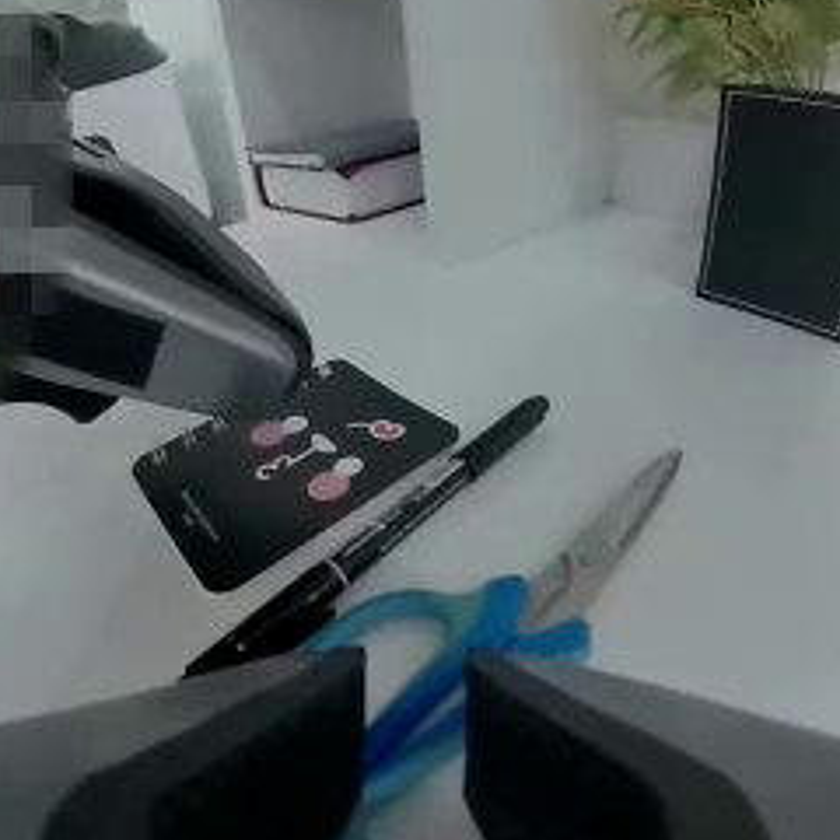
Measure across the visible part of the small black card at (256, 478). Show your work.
Physical size ≈ 9.8 cm
Edges: (168, 537), (390, 390)
Apparent size = √((390 − 168)² + (537 − 390)²) = 266 px
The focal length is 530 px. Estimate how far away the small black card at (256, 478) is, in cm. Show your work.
Depth = focal length × physical size ÷ apparent size = 530 × 9.8 ÷ 266 = 19.5 cm
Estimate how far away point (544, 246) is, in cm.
37.3
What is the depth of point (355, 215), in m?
0.420
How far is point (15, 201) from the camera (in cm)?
9.8
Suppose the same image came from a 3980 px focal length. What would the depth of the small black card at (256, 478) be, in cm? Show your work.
Depth = focal length × physical size ÷ apparent size = 3980 × 9.8 ÷ 266 = 146.6 cm
